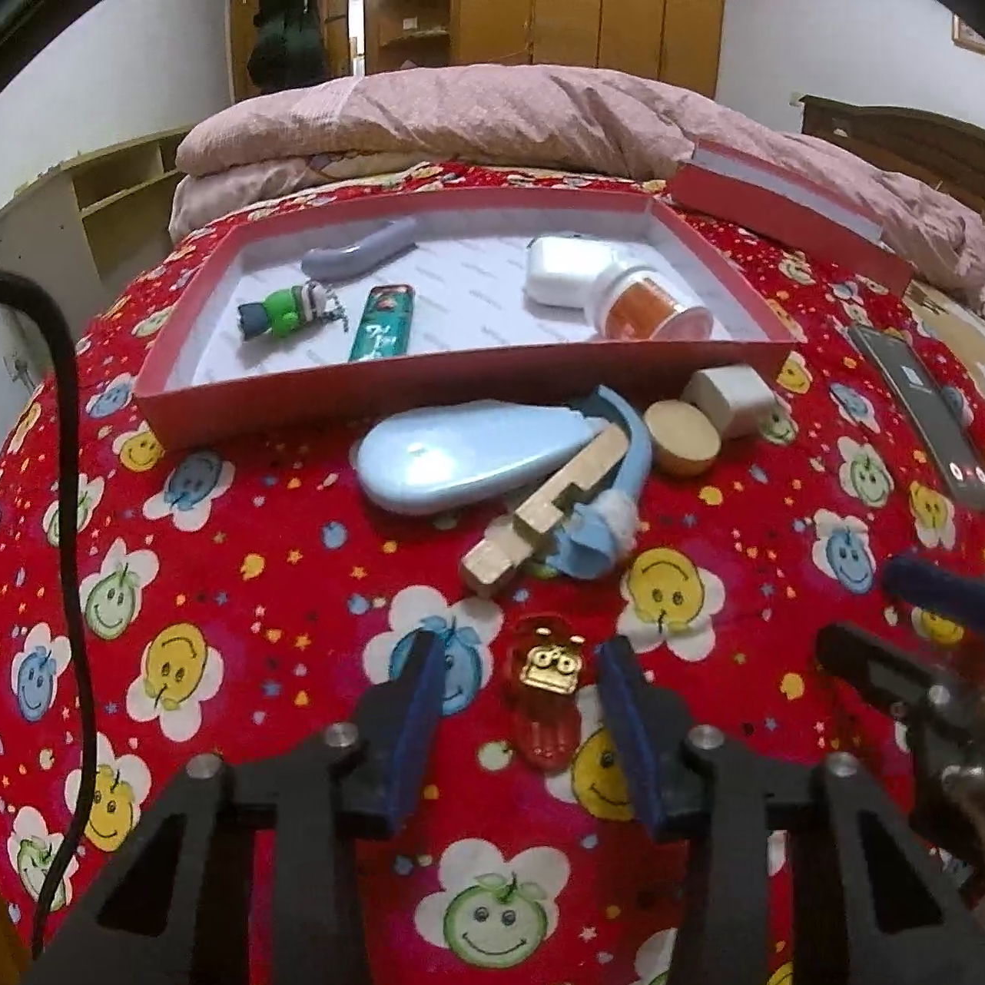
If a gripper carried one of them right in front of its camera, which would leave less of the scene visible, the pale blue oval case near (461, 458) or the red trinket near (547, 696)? The pale blue oval case.
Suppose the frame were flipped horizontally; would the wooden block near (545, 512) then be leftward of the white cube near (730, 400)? No.
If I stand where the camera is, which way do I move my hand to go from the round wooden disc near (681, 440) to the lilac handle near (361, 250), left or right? Left.
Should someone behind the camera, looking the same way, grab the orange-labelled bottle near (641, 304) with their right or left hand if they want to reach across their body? Left.
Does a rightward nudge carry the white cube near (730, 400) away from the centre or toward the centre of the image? Away from the centre.
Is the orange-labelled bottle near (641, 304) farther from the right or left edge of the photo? Left.
